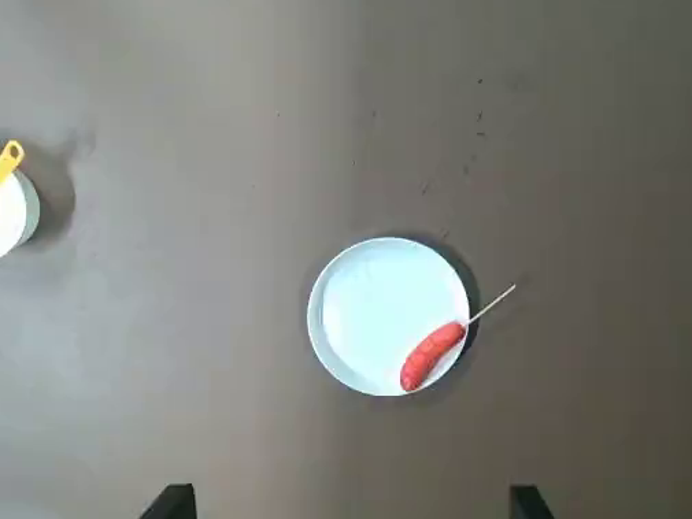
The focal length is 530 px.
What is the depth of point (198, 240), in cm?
59.9
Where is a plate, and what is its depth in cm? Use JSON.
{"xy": [388, 289], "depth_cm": 61.0}
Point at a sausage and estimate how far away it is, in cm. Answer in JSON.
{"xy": [446, 337], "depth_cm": 59.6}
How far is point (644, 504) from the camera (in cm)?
67.3
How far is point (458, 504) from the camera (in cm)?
66.5
